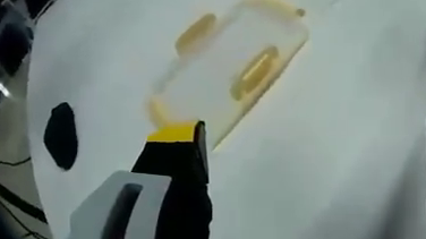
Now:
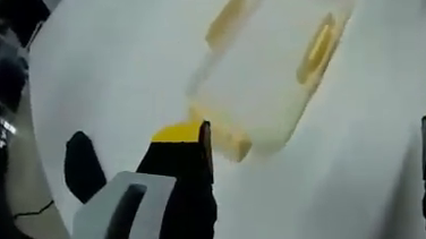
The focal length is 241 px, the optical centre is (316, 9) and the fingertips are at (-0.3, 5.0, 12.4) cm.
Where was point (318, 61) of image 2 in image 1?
[256, 83]
